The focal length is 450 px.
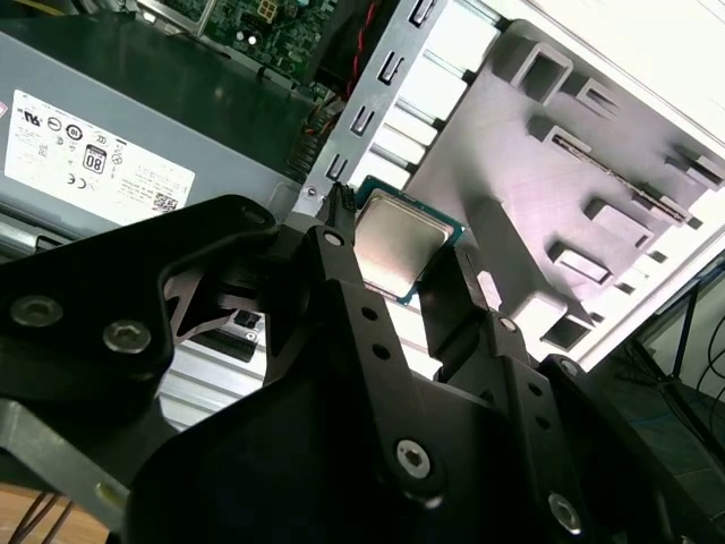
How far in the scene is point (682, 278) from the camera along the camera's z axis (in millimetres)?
422

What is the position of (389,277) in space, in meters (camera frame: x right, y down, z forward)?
(0.010, 0.003, 0.156)

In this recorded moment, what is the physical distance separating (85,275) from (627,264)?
43.7 centimetres

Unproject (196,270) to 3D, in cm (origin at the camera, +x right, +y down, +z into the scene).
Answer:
(-3.4, 0.0, 9.2)

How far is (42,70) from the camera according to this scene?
0.180 m

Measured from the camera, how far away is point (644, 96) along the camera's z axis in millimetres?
330

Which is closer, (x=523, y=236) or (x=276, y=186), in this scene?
(x=276, y=186)

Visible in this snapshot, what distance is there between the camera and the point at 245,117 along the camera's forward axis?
0.780 ft

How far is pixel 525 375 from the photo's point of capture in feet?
0.328

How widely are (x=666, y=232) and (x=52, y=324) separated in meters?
0.460

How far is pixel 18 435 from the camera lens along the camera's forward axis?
0.065 m

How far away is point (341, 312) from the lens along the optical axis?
3.48 inches

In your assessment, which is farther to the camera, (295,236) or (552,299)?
(552,299)

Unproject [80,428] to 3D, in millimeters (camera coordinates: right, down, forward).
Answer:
(-40, 23, 63)

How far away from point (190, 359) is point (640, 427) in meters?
1.960

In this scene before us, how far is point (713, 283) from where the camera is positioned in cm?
126.2

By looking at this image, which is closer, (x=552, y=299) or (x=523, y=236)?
(x=552, y=299)

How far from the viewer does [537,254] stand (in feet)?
1.313

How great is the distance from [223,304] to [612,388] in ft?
6.192

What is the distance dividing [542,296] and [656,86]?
20.3 centimetres

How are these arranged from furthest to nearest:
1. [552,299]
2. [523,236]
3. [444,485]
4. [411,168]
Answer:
1. [523,236]
2. [411,168]
3. [552,299]
4. [444,485]

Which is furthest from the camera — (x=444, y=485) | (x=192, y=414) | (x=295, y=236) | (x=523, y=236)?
(x=192, y=414)

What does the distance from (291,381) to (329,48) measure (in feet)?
0.467
